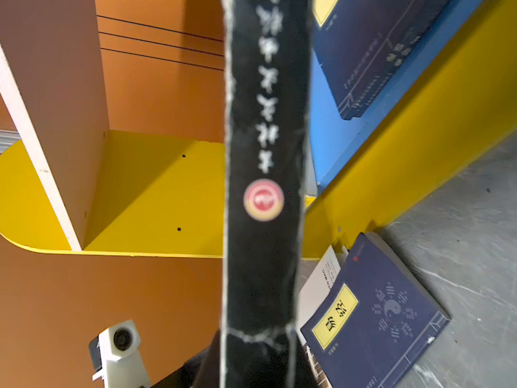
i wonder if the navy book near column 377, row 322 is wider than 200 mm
No.
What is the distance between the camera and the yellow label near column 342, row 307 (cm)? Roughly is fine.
Its depth is about 44 cm.
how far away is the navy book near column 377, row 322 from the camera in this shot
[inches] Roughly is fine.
Looks like 15 in.
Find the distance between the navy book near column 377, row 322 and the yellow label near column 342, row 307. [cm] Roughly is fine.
I'd say 6 cm.
